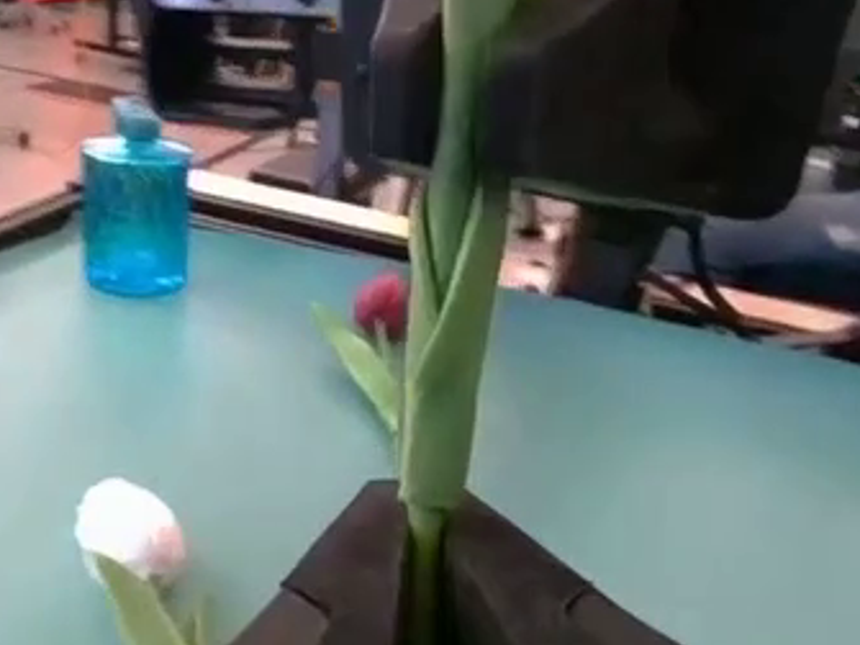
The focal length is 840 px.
Which direction, left or right, should a viewer glance to move from the blue vase over to the long leaf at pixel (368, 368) in this picture?
=> right
Which vertical rule-of-thirds line is the blue vase nearer to: left or right?
=> left
In a Cartesian frame with y pointing up over the image, would subtracting the y of the long leaf from the y of the blue vase give a negative or positive number?
=> positive
Suppose the photo is turned upside down. Does the long leaf end up nearer the top than the blue vase?
=> yes
